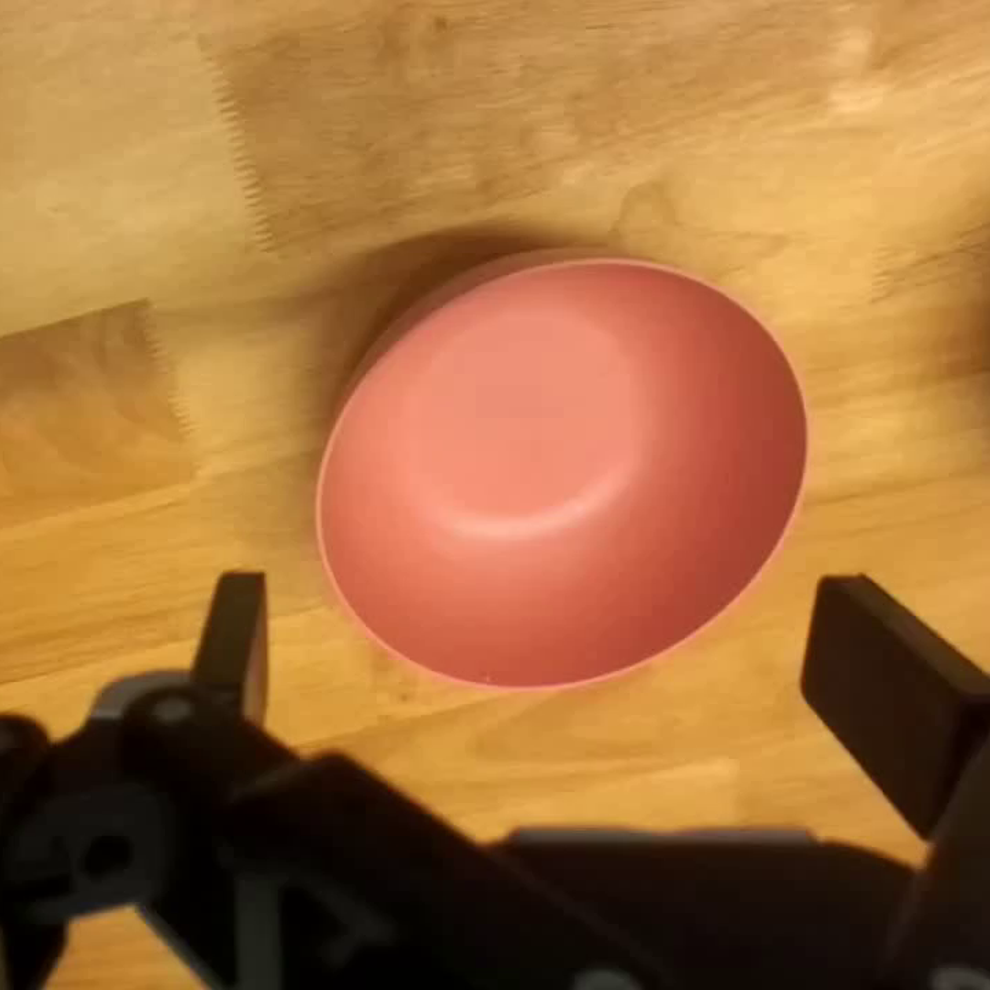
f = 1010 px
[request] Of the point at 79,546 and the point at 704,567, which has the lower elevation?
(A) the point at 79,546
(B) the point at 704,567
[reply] (A)
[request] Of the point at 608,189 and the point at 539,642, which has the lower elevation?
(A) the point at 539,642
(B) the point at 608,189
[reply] (B)
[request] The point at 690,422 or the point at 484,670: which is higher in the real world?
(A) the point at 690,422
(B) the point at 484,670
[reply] (B)
